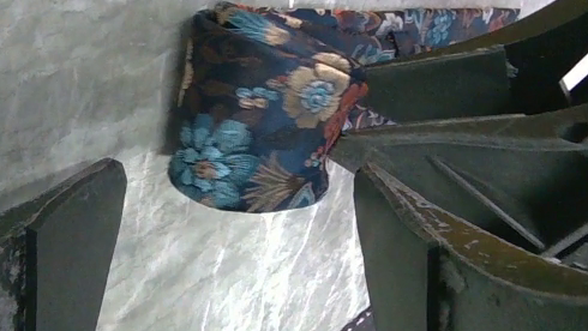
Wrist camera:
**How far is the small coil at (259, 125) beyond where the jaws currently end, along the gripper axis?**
About 1.4 cm, forward only.

